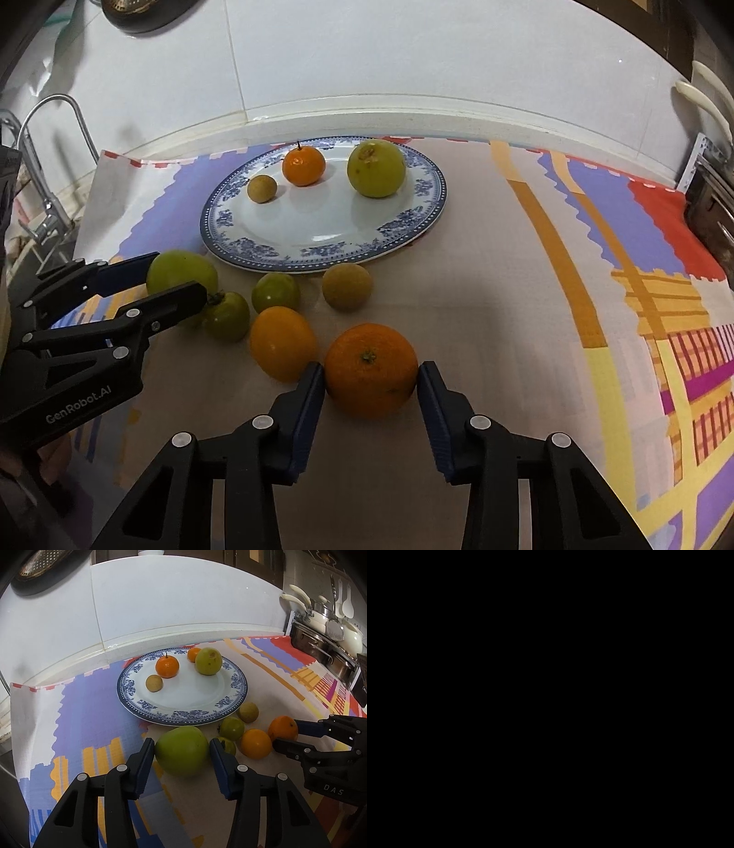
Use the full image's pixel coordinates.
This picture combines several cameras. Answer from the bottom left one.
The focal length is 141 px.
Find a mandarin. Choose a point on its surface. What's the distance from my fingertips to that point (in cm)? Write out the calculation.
Where the fingertips would meet: at (181, 742), depth ≈ 13.1 cm
Mandarin: at (167, 667), depth ≈ 22.7 cm
Forward = object depth − fingertip depth = 22.7 − 13.1 = 9.6 cm
Right of the fingertips ≈ -2.4 cm
Down from the fingertips ≈ -9.8 cm
Distance = √(forward² + right² + down²) = √(9.6² + (-2.4)² + (-9.8)²) = 13.9 cm
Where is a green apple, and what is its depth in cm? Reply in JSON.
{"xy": [208, 661], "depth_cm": 22.1}
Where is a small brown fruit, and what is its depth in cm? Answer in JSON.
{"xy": [154, 683], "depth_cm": 20.7}
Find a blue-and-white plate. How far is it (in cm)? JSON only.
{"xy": [238, 697], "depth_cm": 19.5}
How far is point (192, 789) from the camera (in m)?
0.121
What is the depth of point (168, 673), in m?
0.232
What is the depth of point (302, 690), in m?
0.230
